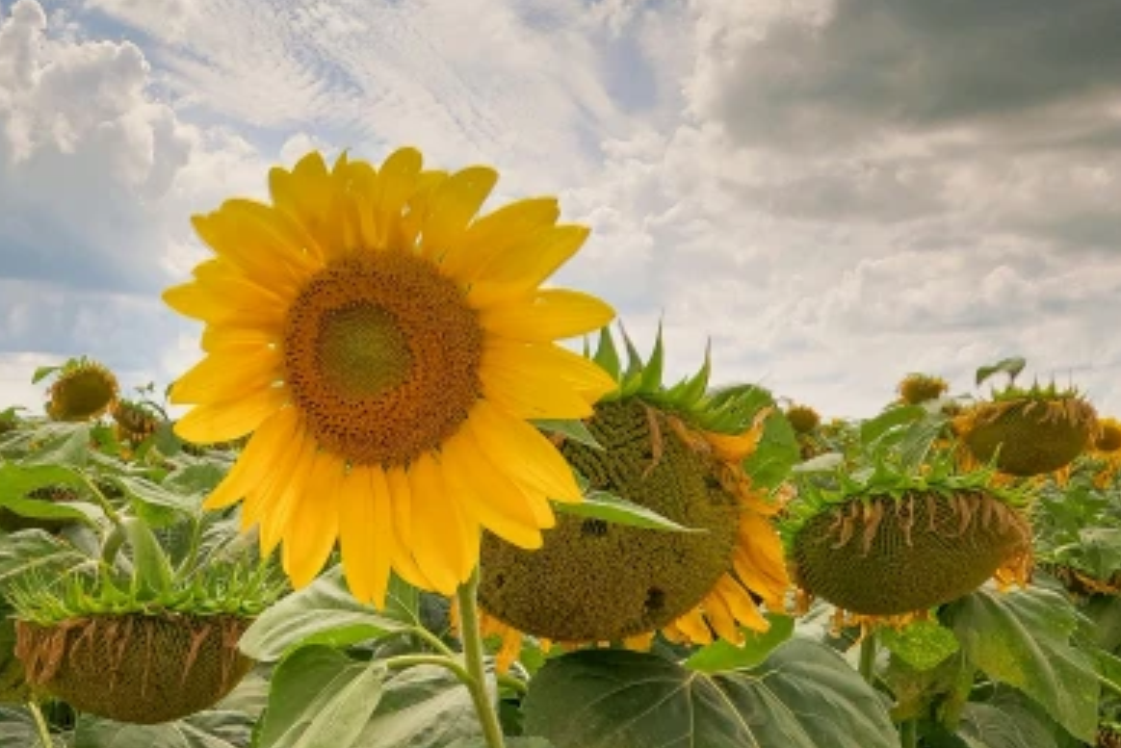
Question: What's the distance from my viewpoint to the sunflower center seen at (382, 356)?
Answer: about 78.2 centimeters

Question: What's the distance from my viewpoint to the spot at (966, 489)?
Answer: about 106.6 centimeters

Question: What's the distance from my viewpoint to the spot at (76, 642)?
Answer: about 81.0 centimeters

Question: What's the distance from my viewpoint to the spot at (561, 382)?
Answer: about 74.0 centimeters

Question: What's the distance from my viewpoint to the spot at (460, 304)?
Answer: about 76.2 centimeters

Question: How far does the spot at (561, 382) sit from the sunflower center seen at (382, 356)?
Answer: about 9.8 centimeters

